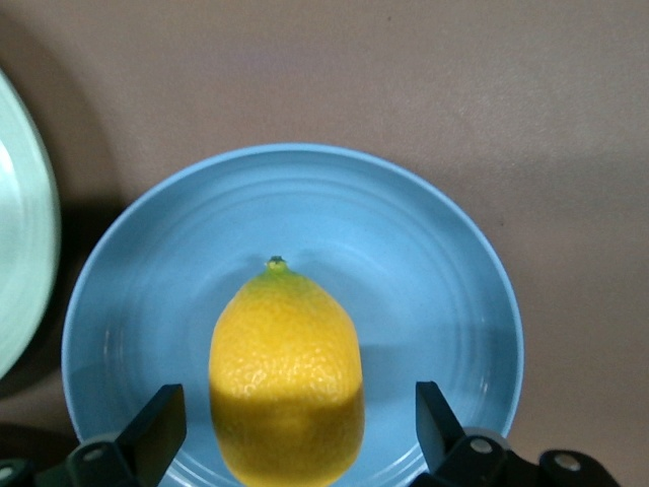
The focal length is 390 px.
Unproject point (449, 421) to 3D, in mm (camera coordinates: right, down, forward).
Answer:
(37, 54, 119)

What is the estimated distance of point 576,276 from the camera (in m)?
0.186

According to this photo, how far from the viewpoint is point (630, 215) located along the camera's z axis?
182 millimetres

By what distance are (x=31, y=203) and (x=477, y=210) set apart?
0.610ft

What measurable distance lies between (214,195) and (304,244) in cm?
4.2

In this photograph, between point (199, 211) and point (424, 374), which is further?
point (424, 374)

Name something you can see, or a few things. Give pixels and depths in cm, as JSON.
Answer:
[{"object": "blue plate", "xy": [426, 264], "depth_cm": 17.0}, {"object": "yellow lemon", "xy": [286, 386], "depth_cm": 13.0}]

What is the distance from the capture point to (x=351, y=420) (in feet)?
0.460

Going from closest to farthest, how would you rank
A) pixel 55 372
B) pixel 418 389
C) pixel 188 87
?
pixel 418 389 < pixel 188 87 < pixel 55 372

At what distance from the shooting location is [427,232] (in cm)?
16.5

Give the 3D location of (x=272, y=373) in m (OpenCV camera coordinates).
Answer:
(-0.018, 0.043, 0.131)

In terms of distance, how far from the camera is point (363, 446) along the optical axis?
0.611 ft

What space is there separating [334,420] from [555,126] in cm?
15.5

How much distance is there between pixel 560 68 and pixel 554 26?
0.017 m

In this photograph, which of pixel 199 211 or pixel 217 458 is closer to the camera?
pixel 199 211

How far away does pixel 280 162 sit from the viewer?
0.155m

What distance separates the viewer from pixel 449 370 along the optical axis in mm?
180

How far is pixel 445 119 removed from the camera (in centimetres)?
17.0
